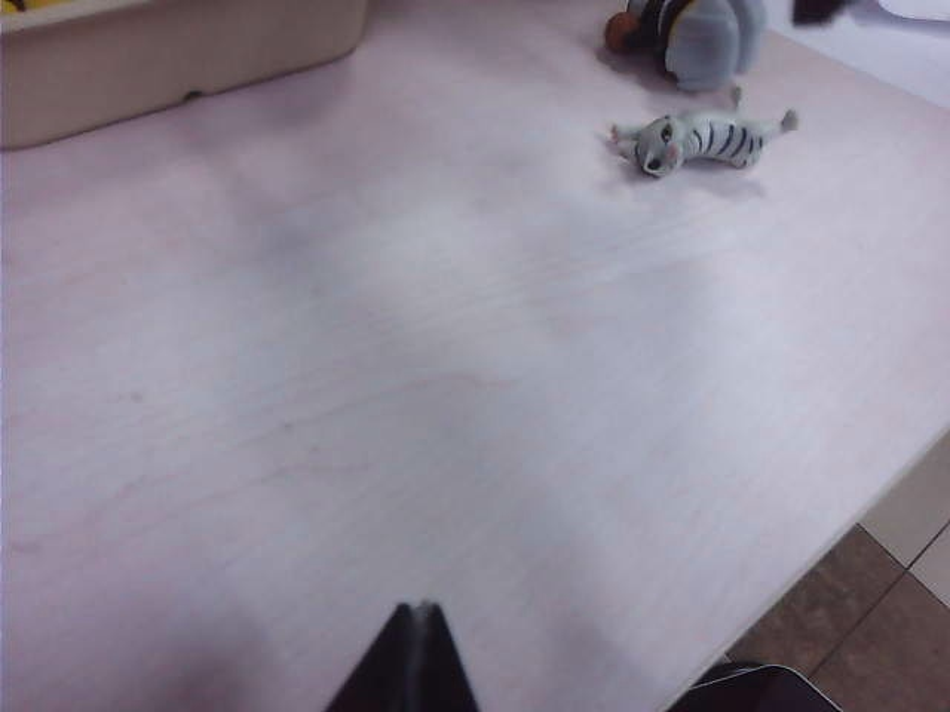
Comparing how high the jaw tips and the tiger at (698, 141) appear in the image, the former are lower.
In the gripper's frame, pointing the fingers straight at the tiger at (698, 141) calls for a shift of 3.1 in to the right and 1.3 in up.
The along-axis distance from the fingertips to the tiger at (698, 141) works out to 6.8 in.
